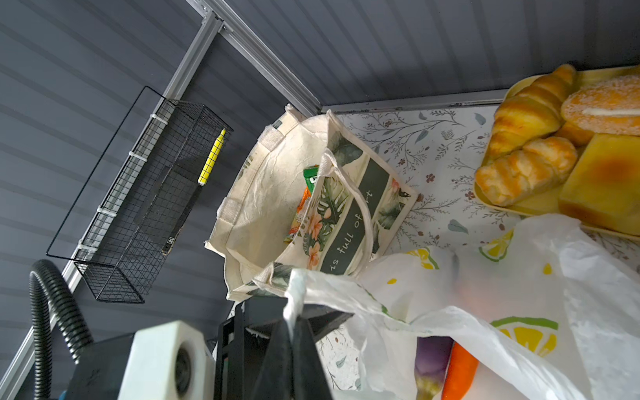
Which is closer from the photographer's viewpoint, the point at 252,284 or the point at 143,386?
the point at 143,386

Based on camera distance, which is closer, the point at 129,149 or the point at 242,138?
the point at 129,149

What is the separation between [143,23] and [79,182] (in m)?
0.335

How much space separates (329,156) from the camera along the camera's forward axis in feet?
1.084

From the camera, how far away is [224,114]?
0.663m

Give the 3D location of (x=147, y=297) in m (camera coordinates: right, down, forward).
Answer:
(-0.424, 0.223, 0.622)

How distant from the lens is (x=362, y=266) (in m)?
0.472

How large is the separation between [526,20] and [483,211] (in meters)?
0.260

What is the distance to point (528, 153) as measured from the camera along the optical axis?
0.388 metres

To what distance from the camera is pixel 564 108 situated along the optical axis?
0.370 metres

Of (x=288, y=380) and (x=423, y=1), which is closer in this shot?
(x=288, y=380)

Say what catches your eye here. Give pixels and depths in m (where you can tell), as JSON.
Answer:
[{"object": "orange carrot", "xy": [459, 378]}, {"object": "purple eggplant", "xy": [430, 365]}, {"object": "cream canvas tote", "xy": [269, 198], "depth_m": 0.507}]

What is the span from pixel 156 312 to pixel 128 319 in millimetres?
61

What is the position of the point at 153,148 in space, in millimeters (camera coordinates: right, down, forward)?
(-373, -109, 552)

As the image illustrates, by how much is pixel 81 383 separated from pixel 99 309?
0.629m

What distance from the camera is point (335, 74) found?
673 millimetres

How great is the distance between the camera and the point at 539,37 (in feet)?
1.329

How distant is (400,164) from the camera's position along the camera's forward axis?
1.850 feet
